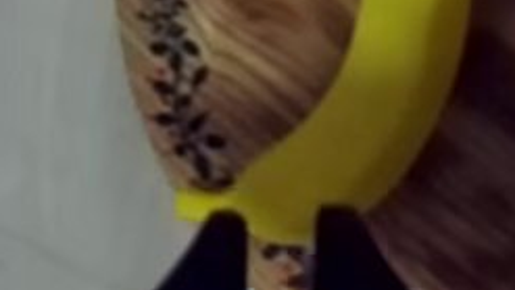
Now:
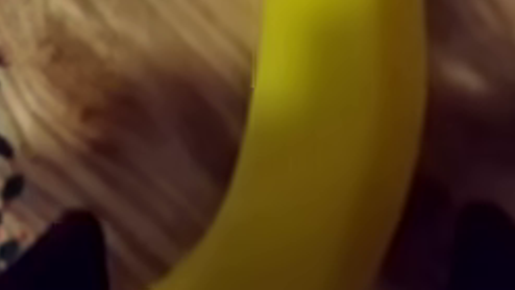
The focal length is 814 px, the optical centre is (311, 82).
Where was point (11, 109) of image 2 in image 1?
[197, 20]
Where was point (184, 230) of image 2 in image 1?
[318, 86]
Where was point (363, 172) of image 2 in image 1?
out of view
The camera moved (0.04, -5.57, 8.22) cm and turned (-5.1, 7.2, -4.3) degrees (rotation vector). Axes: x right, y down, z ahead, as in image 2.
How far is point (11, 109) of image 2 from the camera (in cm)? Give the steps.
In image 1: (197, 20)
Lens distortion: too large to triangulate
Depth: about 18.3 cm
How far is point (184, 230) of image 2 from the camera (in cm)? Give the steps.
In image 1: (318, 86)
Lens distortion: small
With the camera's turn undone = (318, 86) rotated by (5.1, -7.2, 4.3) degrees = (218, 10)
Parallax in y = 10 - 230 = -220 px
Pixels from centre = 10 - 82 = -72 px
Depth = (focal length * move down - pixels from centre * move ahead) / parallax = (814 * (-5.57) - (-72) * 8.22) / (-220) = (-4533.98 - (-591.84)) / (-220) = -3942.14 / (-220) = 17.9 cm
